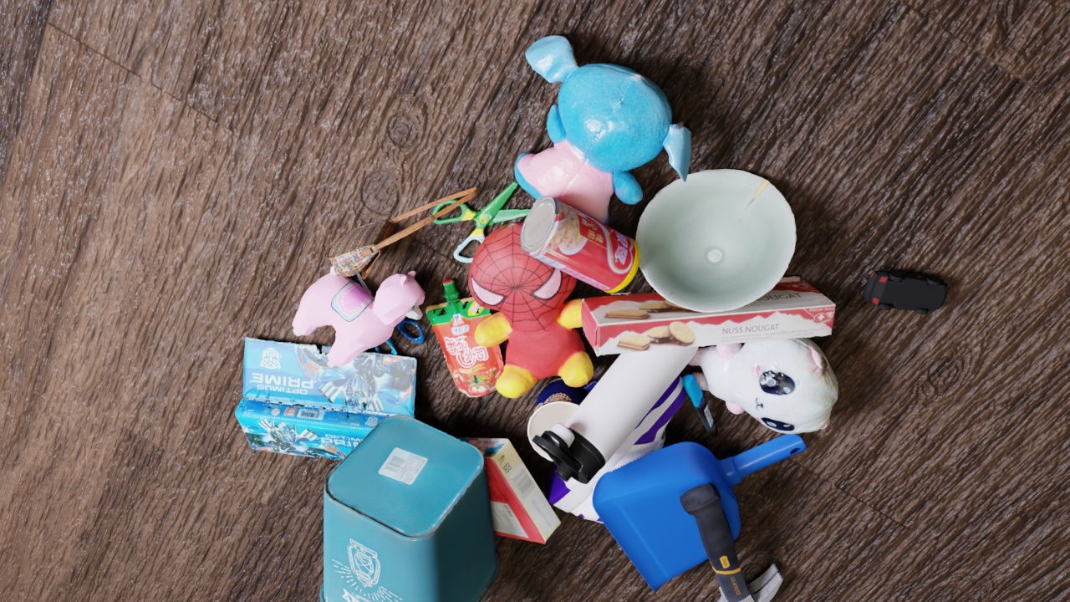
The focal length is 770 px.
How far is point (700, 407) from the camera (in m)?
0.947
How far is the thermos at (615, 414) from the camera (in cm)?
87.5
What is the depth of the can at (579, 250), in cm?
83.5
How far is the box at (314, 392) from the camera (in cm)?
102.7
